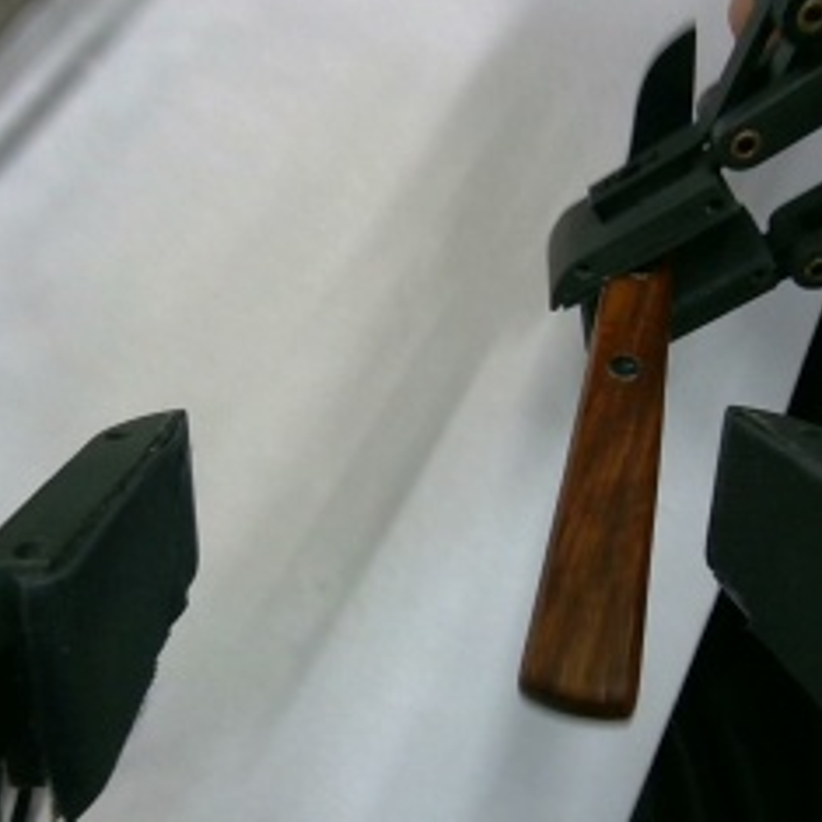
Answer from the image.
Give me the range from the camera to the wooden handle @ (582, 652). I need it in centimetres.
Somewhere near 11.0 centimetres.
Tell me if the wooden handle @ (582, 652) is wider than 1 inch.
No
